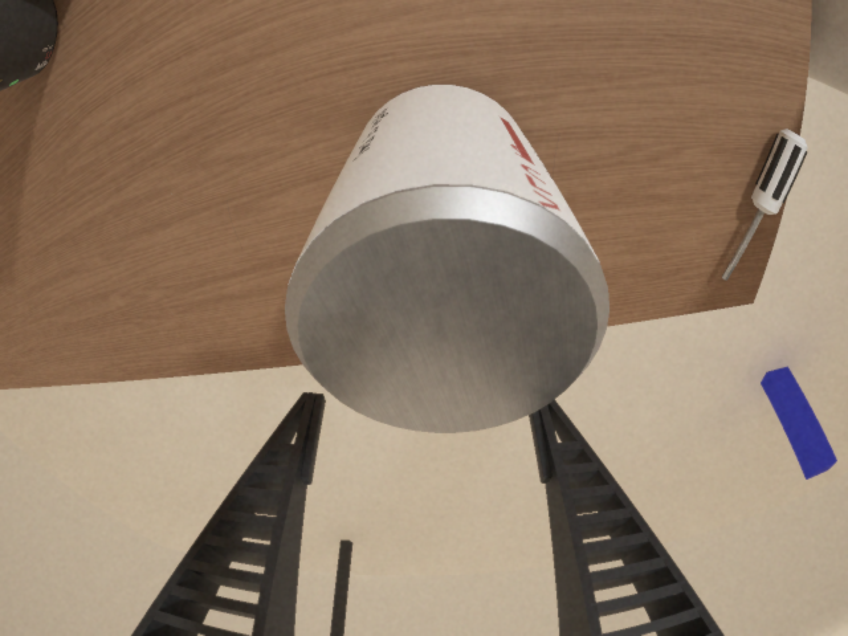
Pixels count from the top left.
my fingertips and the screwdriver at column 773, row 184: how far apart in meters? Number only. 0.198
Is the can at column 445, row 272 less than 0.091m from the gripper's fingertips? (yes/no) yes
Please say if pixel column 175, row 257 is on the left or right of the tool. left
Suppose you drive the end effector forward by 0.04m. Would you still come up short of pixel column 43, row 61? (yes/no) yes
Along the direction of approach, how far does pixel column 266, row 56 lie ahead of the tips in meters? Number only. 0.099
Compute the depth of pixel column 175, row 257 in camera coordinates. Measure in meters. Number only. 0.203
